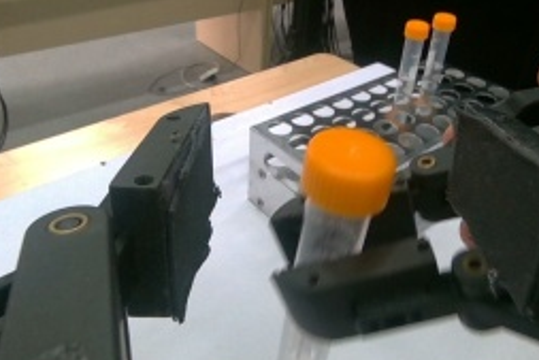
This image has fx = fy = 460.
How wide is the orange cap located at (350, 158), so I know how far to open the claw?
=> From the image, the width of the orange cap located at (350, 158) is estimated at 2.0 cm.
Report the depth value at the orange cap located at (350, 158).
=> The orange cap located at (350, 158) sits 10.3 cm from the camera.
What distance is there between the perforated metal rack located at (358, 107) and the orange cap located at (350, 158)?
=> The distance from the perforated metal rack located at (358, 107) to the orange cap located at (350, 158) is 29.4 cm.
Can you tell how far the perforated metal rack located at (358, 107) is from the camera?
=> Measured from the camera, the perforated metal rack located at (358, 107) is 39.2 cm away.
